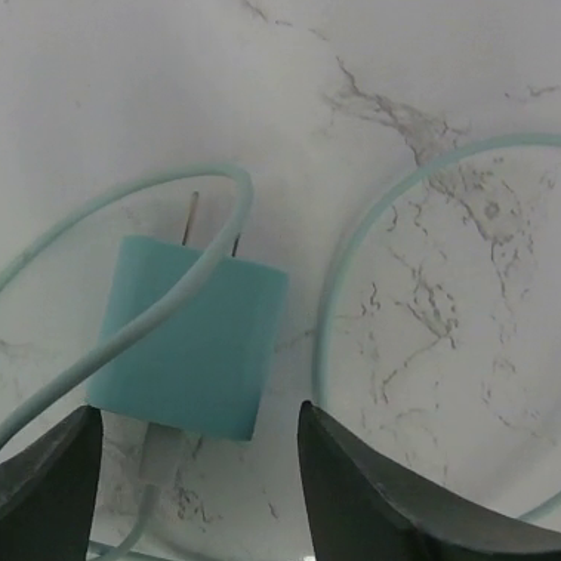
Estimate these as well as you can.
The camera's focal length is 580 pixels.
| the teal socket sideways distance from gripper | Left by 0.1cm. |
